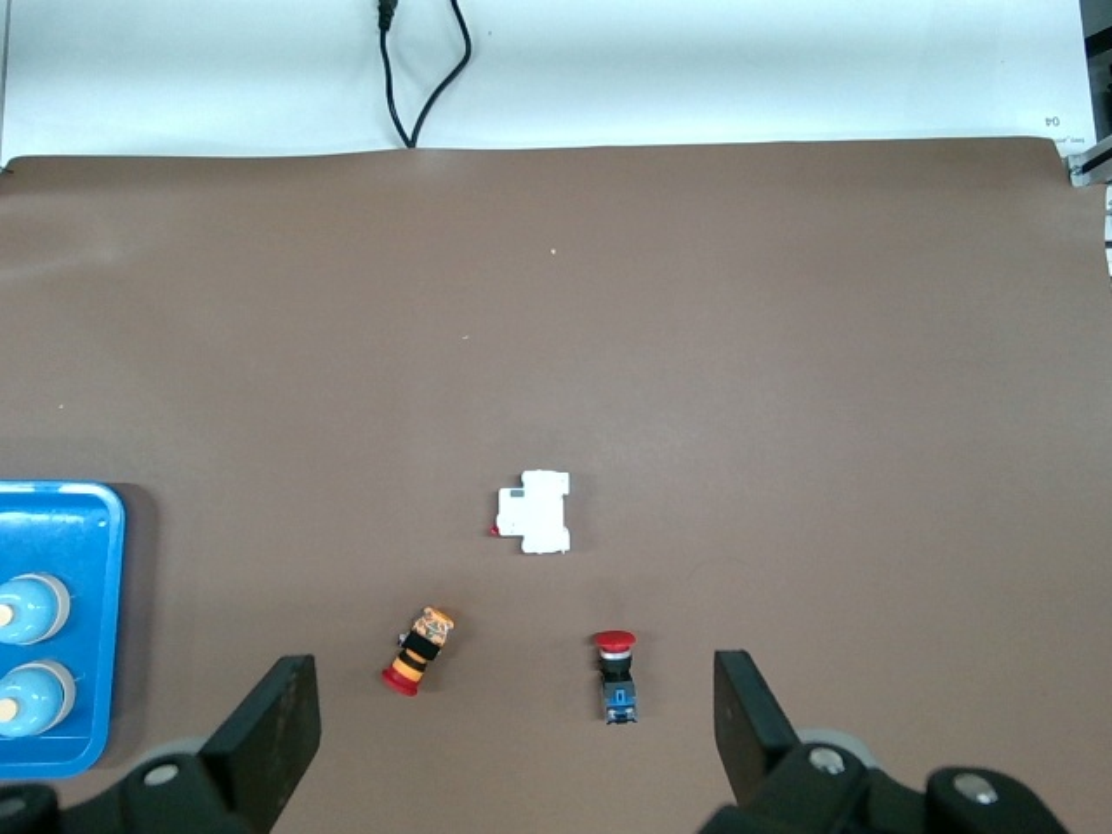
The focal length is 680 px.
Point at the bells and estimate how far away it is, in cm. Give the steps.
Position in the image: (30, 610)
Opposite edges: (35, 574), (35, 643)
Size in pixels = 643 - 574 = 69 px
True size ≈ 6.2 cm
Depth = focal length * true size / size in pixels = 680 * 6.2 / 69 = 61.1 cm
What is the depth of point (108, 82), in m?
0.69
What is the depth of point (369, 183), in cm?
69.6
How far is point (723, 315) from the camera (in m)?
0.70
